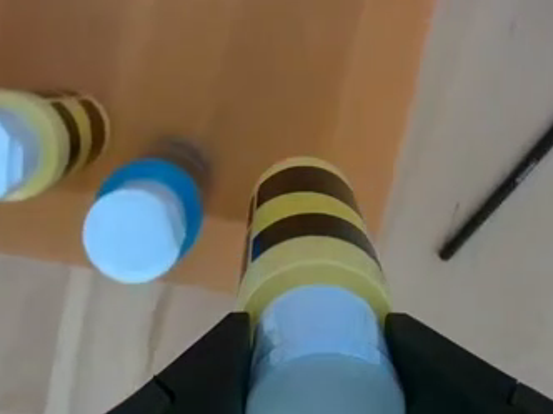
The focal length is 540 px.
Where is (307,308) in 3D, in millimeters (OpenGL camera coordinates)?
(6, -18, -97)

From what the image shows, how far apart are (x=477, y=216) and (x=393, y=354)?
0.181 metres

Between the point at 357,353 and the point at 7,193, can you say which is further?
the point at 7,193

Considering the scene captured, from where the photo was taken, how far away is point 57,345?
0.257m

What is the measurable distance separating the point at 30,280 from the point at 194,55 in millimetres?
129

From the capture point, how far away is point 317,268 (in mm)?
107

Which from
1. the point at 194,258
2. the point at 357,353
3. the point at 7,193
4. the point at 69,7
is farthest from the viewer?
the point at 194,258

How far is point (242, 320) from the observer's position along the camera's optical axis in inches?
3.90

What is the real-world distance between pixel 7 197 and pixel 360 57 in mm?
156

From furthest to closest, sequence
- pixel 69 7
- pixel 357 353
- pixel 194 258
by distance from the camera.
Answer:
1. pixel 194 258
2. pixel 69 7
3. pixel 357 353

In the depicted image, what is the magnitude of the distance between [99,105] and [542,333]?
242 millimetres

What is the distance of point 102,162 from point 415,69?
0.143 m

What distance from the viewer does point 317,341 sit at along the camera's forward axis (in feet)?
0.291

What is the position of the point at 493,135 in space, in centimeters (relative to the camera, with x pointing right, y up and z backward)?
(9.9, 3.2, -25.1)

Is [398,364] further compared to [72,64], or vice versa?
[72,64]

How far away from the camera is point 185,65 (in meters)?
0.234

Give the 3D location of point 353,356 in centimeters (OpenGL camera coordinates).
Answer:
(1.3, -2.4, -8.6)

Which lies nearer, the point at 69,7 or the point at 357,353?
the point at 357,353

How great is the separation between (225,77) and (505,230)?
0.494 feet

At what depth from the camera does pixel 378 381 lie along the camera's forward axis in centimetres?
8.7

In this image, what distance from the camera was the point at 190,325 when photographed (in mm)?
260

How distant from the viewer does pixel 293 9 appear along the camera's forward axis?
233mm

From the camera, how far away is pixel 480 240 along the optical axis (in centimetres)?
26.1
